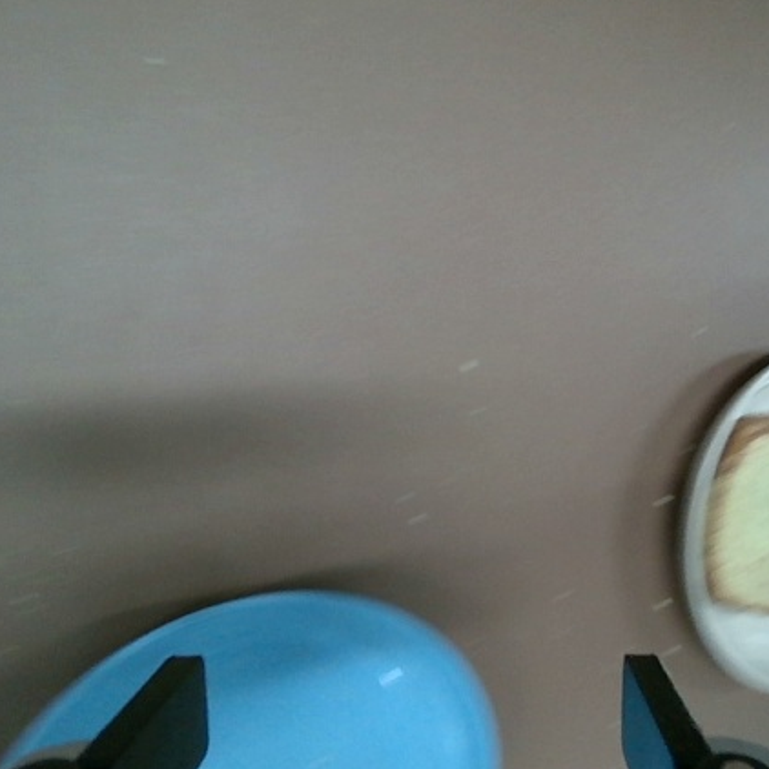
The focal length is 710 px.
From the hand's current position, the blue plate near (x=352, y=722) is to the left.
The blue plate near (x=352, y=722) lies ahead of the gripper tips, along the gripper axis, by 5.3 in.
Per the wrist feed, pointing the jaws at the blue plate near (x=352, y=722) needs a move down.
